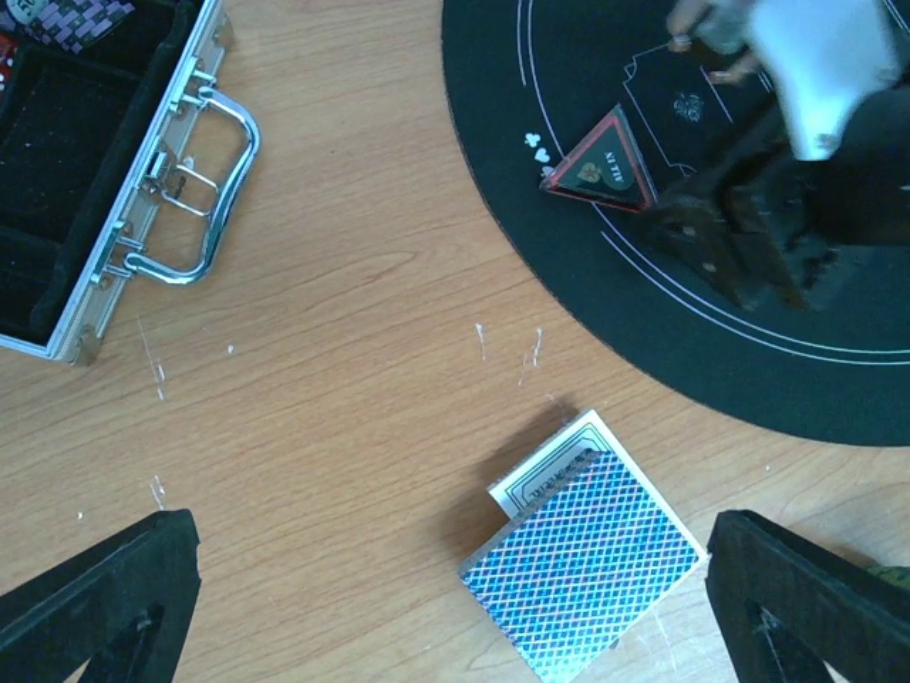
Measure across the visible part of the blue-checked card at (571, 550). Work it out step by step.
Actual size ≈ 8.2 cm
Edge pixels: (510, 475), (631, 624)
Size in pixels = √((631 - 510)² + (624 - 475)²) = 192 px
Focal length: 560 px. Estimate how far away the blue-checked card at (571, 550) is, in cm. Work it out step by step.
Depth = focal length × actual size / size in pixels = 560 × 8.2 / 192 = 23.9 cm
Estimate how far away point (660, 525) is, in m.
0.25
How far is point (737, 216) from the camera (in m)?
0.22
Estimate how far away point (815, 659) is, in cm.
7.7
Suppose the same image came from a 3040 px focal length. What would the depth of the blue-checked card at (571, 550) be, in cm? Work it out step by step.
Depth = focal length × actual size / size in pixels = 3040 × 8.2 / 192 = 129.8 cm
